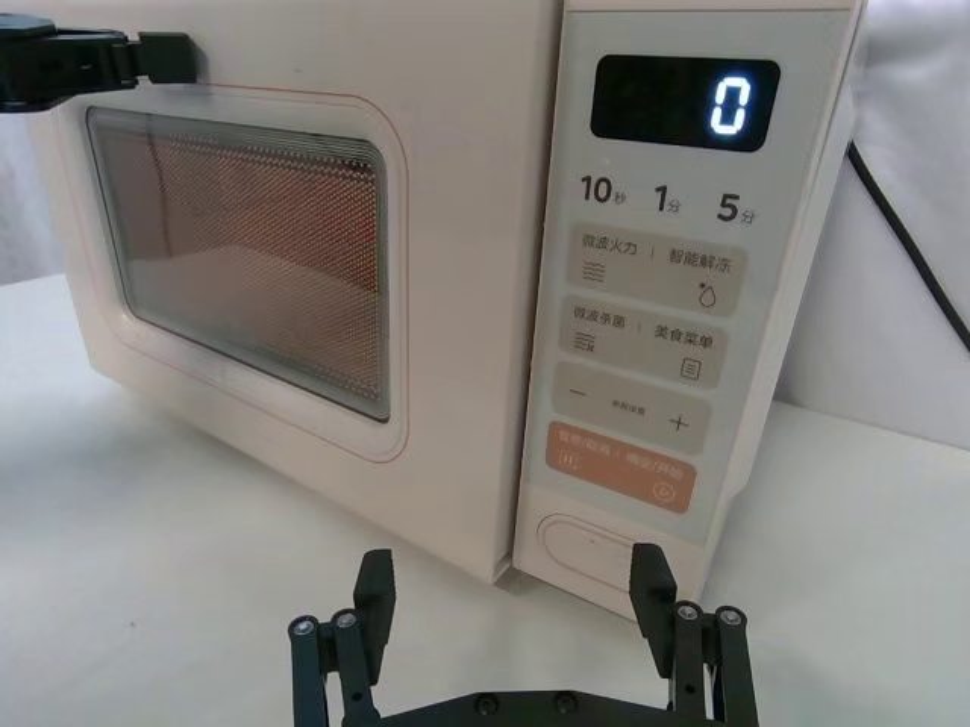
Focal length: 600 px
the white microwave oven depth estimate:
23 centimeters
